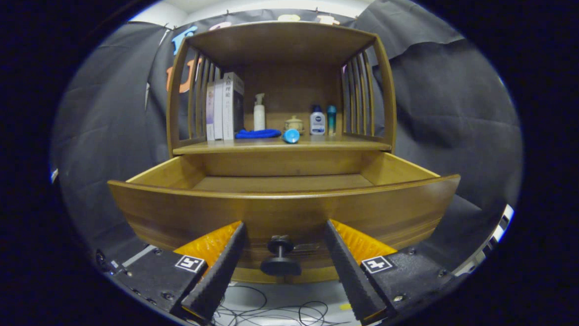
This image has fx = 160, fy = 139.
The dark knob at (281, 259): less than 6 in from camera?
yes
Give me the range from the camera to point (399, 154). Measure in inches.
31.1 in
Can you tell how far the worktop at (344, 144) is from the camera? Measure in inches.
13.8 in
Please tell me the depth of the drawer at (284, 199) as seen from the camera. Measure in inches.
5.1 in
